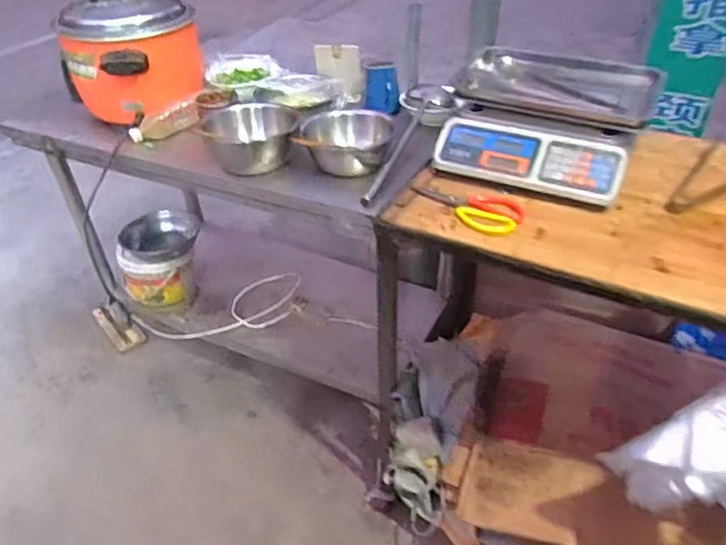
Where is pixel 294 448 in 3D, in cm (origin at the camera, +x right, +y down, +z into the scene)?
(-18.8, 48.2, 154.4)

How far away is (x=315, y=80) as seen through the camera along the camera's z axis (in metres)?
1.394

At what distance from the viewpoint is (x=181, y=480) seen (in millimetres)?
1482

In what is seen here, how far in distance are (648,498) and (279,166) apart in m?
0.886

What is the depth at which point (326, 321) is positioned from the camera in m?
1.633

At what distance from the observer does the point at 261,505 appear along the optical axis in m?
1.434

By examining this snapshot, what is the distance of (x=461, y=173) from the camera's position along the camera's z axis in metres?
0.979

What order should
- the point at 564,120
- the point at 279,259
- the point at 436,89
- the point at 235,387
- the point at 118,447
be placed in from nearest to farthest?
the point at 564,120 < the point at 436,89 < the point at 118,447 < the point at 235,387 < the point at 279,259

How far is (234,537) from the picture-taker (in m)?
1.381

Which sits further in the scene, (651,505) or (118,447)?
(118,447)

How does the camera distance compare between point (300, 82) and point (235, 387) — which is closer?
point (300, 82)

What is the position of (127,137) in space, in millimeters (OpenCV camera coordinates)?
(-541, -309, 1298)

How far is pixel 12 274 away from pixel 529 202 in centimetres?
206.5

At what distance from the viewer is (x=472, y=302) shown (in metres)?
1.597

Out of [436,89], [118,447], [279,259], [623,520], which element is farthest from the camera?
[279,259]

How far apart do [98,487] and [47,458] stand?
0.189 meters

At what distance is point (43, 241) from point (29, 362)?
34.70 inches

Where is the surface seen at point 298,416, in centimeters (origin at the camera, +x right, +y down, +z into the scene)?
(-18.8, 41.8, 164.2)

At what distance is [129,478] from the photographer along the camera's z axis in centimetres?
148.3

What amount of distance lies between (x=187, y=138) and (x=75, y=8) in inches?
14.72

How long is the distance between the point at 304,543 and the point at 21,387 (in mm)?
1026

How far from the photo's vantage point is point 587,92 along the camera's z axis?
99.6 centimetres

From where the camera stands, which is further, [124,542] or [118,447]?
[118,447]
